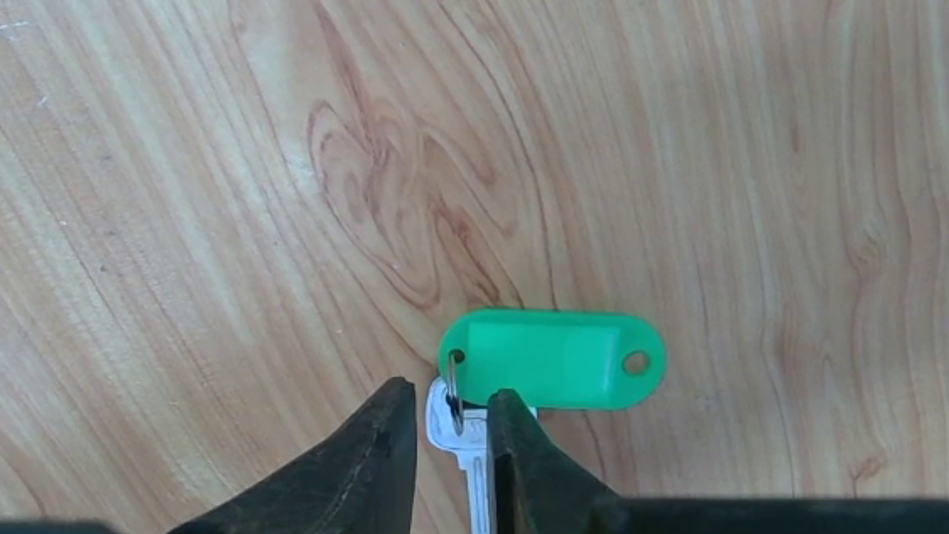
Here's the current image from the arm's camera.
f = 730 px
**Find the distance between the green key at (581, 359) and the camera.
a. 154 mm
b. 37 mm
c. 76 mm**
a.

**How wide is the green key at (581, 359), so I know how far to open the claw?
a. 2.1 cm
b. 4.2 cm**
a.

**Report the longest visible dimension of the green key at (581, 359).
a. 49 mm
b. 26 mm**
a.

